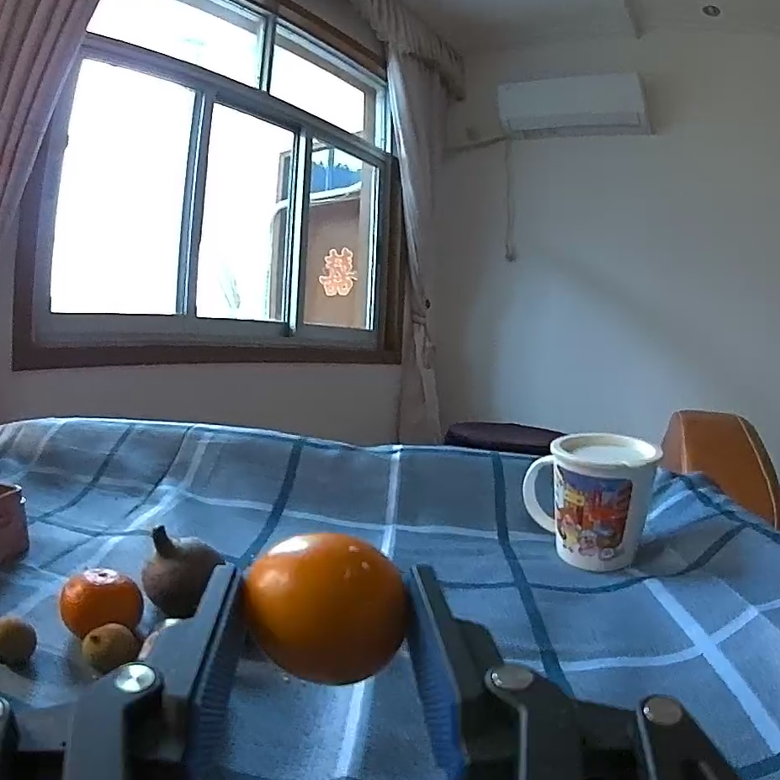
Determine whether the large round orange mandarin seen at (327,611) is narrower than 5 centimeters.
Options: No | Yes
Yes
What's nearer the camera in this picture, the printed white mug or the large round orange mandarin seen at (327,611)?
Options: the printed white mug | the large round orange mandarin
the large round orange mandarin
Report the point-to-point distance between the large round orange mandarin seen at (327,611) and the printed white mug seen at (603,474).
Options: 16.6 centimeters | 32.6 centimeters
32.6 centimeters
